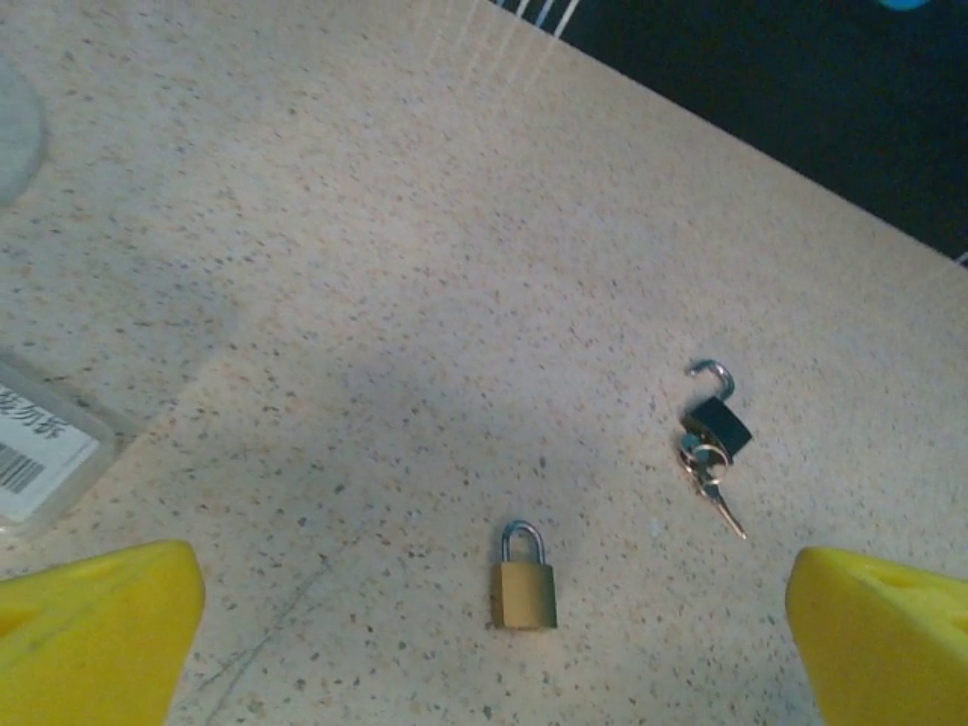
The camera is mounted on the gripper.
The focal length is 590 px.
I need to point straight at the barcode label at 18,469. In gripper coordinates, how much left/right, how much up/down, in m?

To center the barcode label at 18,469 on the tool axis, the gripper moves 0.141 m left and 0.034 m down.

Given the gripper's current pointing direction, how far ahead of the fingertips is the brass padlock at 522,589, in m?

Around 0.096 m forward.

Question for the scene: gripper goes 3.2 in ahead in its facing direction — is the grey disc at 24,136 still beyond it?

Yes.

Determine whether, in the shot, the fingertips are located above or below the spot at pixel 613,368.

The fingertips appear below the spot at pixel 613,368 in the shot.

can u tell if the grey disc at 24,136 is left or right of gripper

Easy: left.

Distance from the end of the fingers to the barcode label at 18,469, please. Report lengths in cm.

The fingertips are 16.1 cm from the barcode label at 18,469.

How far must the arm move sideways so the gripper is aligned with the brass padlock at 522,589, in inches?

I'd say 0.5 in right.

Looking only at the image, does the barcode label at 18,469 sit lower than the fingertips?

No.

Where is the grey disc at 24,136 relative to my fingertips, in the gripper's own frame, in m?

In the gripper frame, the offset from the fingertips to the grey disc at 24,136 is 0.194 m left, 0.046 m up and 0.186 m forward.

